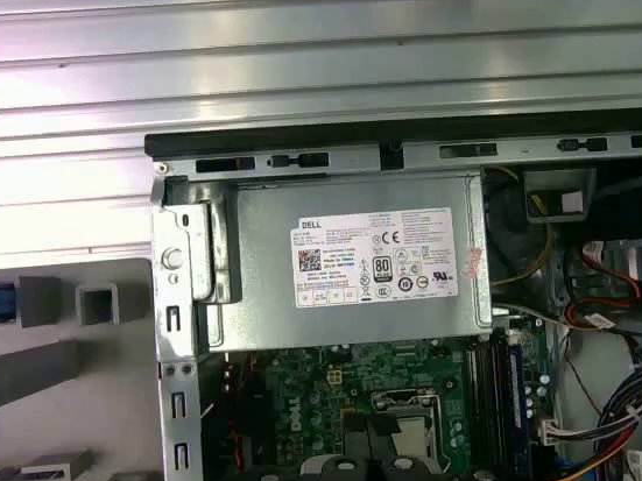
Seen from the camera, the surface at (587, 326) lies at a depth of 12.9 in.
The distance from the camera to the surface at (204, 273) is 8.2 in.
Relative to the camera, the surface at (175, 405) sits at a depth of 7.9 in.
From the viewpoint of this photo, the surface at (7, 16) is 15.7 in away.
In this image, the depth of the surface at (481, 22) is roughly 15.5 in.
